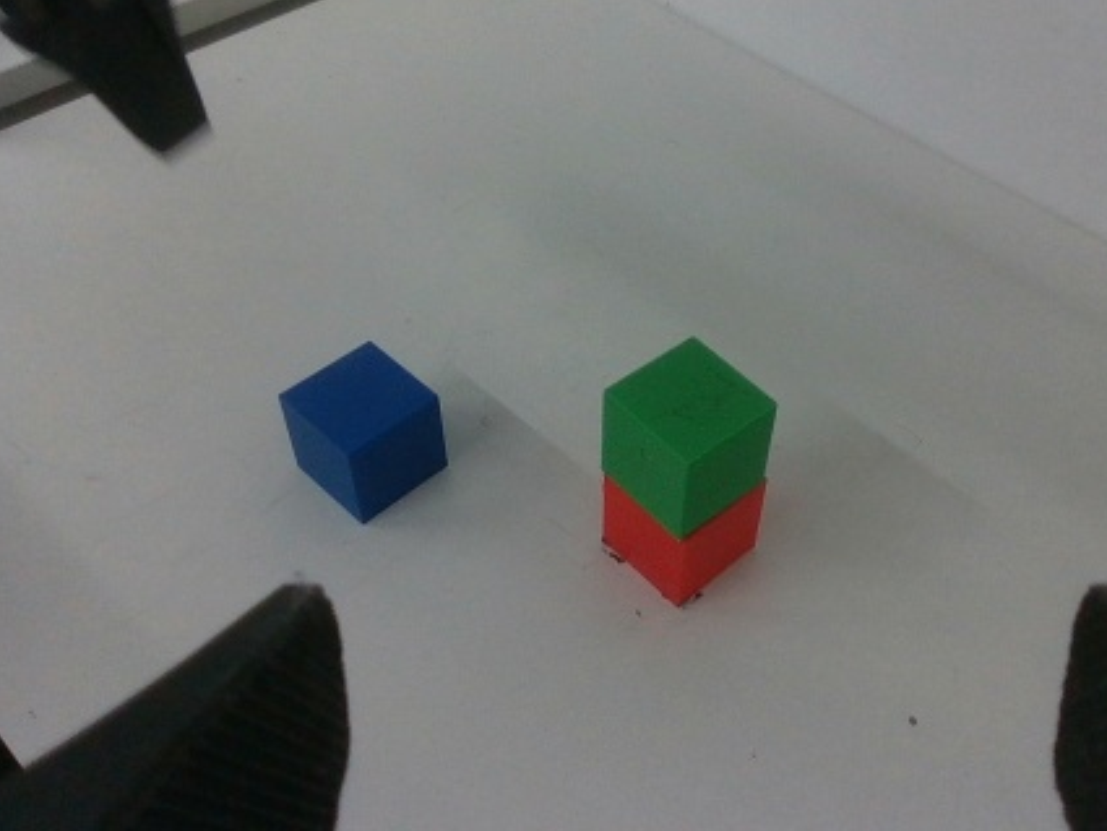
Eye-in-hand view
### Measure the width of the green cube at (688, 415) from the image. (Unit: cm) Return JSON.
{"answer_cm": 7.1}

